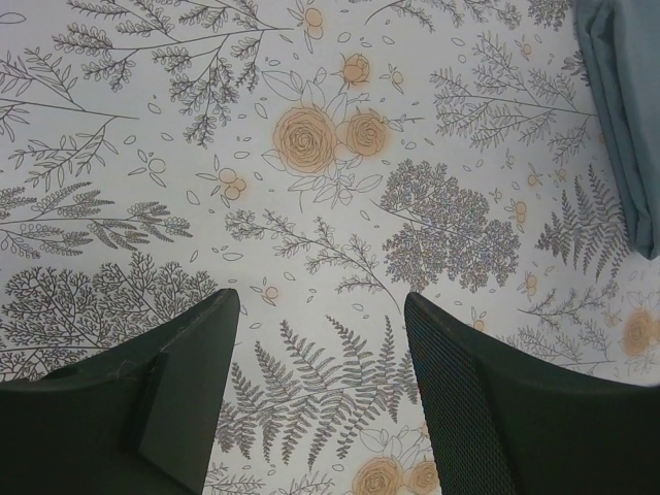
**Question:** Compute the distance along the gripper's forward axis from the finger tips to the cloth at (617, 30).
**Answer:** 24.5 cm

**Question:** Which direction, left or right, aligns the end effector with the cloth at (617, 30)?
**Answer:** right

